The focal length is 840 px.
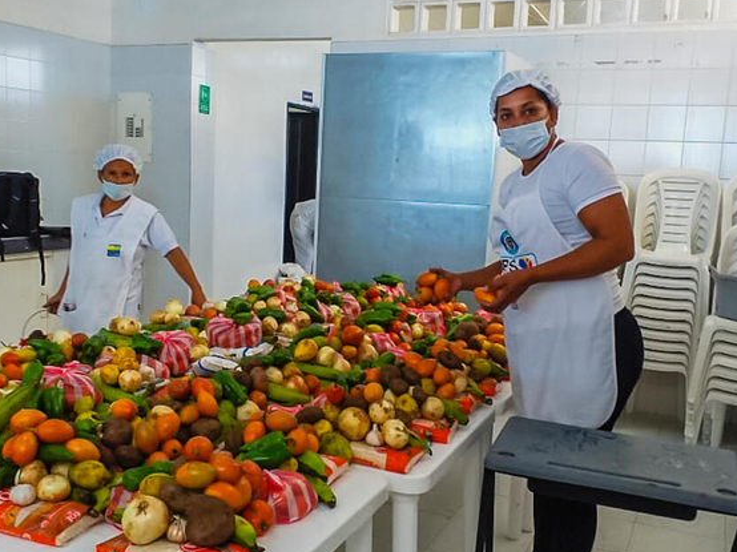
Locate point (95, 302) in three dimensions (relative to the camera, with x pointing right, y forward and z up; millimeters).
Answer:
(-1122, 3375, -109)

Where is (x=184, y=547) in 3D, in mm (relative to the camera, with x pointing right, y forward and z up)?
(-269, 1197, -396)

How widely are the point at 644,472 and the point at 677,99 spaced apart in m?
3.51

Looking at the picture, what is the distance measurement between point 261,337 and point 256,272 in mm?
4677

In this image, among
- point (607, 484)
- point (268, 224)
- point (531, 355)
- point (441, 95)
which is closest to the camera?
point (607, 484)

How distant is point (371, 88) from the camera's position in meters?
4.65

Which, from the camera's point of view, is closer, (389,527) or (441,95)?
(389,527)

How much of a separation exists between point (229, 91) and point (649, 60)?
3079 mm

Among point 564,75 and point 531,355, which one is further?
point 564,75

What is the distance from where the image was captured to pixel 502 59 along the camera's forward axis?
4392 mm

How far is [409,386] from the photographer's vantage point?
6.57 ft

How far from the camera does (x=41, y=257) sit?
480 cm

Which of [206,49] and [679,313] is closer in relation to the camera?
[679,313]

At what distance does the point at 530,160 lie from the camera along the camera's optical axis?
2.41m

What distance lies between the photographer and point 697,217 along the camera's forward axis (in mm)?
4643

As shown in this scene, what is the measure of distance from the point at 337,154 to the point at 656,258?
182 cm

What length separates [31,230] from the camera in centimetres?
476

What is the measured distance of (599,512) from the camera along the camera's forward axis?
3.50 metres

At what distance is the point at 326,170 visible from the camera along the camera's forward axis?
15.8ft

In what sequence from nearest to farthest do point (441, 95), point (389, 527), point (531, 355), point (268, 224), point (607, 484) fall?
point (607, 484), point (531, 355), point (389, 527), point (441, 95), point (268, 224)

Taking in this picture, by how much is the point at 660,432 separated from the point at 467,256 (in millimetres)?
1418

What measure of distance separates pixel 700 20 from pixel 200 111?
331 cm

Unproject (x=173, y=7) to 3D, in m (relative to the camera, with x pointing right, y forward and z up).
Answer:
(-1.39, 5.95, 1.91)
